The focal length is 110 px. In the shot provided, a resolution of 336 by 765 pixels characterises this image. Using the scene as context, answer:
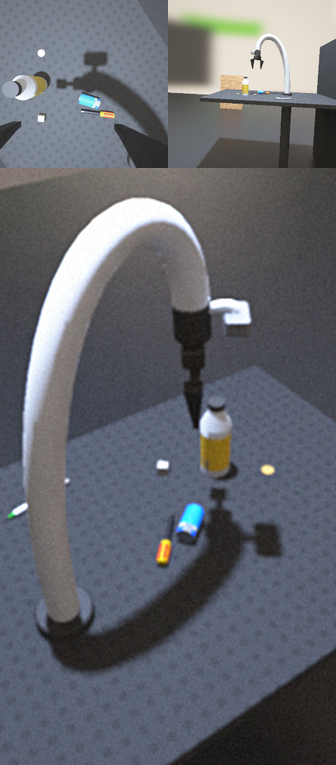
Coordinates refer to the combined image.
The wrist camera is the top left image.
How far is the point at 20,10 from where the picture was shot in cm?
34.4

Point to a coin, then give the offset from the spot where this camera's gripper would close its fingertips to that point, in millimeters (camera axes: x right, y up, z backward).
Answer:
[41,52], offset (-114, 145, -219)

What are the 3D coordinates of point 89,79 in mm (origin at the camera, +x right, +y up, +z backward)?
(16, 14, -369)

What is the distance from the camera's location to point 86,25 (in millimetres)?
362

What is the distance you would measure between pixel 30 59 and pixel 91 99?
0.750 ft

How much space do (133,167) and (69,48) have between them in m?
0.42

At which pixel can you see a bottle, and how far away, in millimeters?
(25, 87), 222 millimeters

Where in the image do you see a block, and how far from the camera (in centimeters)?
[41,117], 34.2 centimeters

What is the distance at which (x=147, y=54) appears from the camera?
0.38 meters

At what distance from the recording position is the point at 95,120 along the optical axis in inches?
14.75

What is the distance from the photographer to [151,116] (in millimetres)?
389

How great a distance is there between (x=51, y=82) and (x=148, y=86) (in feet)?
1.02

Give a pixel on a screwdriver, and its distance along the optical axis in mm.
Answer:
[100, 113], 360 mm

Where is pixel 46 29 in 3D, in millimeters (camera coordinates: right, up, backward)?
(-117, 171, -353)

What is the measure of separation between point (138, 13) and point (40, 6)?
1.003 ft

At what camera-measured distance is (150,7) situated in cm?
112.5

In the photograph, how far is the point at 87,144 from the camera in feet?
1.23

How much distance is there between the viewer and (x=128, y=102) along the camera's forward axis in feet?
1.25

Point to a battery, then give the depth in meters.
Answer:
(89,101), 0.338 meters
